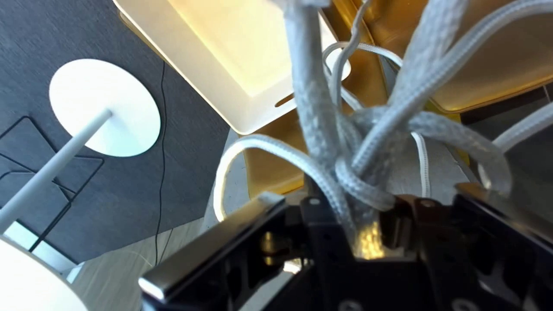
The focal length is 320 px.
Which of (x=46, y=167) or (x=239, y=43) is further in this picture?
(x=46, y=167)

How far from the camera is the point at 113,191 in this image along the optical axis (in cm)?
204.0

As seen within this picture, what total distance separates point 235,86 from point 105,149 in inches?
55.40

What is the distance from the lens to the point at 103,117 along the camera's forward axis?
1.674m

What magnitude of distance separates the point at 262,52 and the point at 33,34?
1387 millimetres

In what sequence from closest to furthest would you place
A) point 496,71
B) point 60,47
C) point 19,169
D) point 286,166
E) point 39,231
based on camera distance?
point 496,71 → point 286,166 → point 60,47 → point 19,169 → point 39,231

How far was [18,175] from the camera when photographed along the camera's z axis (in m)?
2.025

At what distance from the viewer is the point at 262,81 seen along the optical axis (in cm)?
78.9

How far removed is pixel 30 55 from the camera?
61.48 inches

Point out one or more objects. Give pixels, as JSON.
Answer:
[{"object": "cords", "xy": [317, 121]}]

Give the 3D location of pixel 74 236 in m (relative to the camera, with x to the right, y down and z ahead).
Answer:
(-1.489, 0.593, 2.341)

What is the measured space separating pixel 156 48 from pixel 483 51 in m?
0.600

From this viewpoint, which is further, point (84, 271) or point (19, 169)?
point (84, 271)

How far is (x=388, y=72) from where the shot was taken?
0.669m

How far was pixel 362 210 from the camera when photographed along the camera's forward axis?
13.6 cm

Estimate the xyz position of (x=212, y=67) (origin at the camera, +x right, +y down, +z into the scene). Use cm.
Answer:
(-15.0, -20.6, 73.7)

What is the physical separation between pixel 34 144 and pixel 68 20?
2.758 feet

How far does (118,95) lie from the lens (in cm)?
163.9
